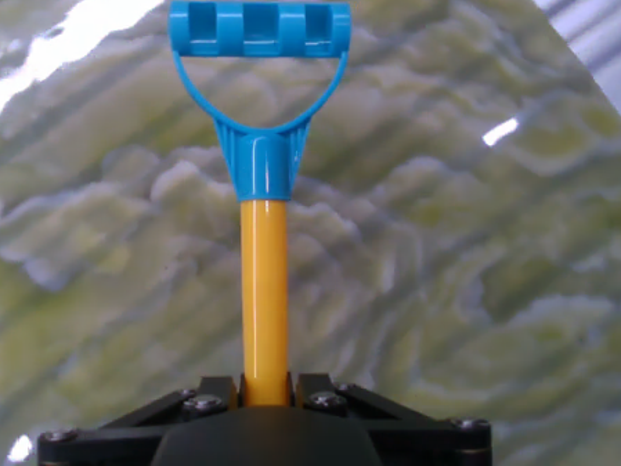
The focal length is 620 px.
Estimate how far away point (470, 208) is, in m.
0.352
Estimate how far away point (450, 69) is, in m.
0.357
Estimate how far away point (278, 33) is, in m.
0.164
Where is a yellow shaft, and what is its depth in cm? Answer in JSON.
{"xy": [264, 233], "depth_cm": 15.9}
